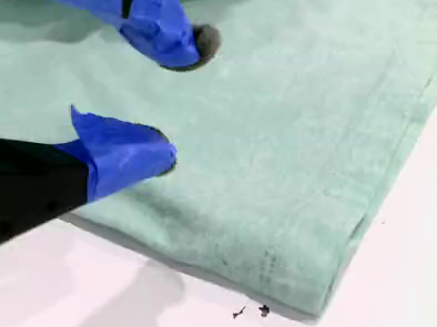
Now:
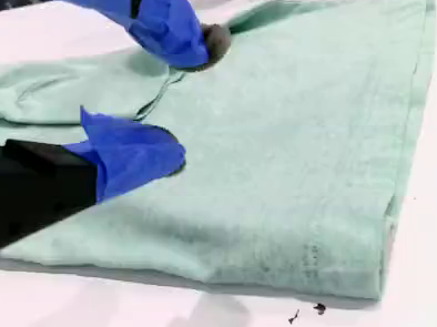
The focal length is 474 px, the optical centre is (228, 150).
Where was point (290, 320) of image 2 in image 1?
[234, 315]
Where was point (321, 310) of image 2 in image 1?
[264, 312]
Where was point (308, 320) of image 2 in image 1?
[250, 319]
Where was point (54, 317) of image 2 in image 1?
[17, 255]
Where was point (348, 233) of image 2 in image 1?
[311, 249]
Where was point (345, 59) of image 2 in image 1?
[365, 48]
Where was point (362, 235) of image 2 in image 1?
[322, 254]
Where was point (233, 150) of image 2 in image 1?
[227, 123]
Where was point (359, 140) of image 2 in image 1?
[351, 146]
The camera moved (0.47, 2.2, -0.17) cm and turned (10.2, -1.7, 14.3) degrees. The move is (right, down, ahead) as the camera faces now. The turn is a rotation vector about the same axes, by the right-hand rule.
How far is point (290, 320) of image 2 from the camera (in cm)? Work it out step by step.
Same point in image 1: (234, 315)
Lens distortion: too large to triangulate
Estimated depth ≈ 12.4 cm
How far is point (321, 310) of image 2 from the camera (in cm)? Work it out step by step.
Same point in image 1: (264, 312)
Lens distortion: too large to triangulate
Estimated depth ≈ 12.4 cm
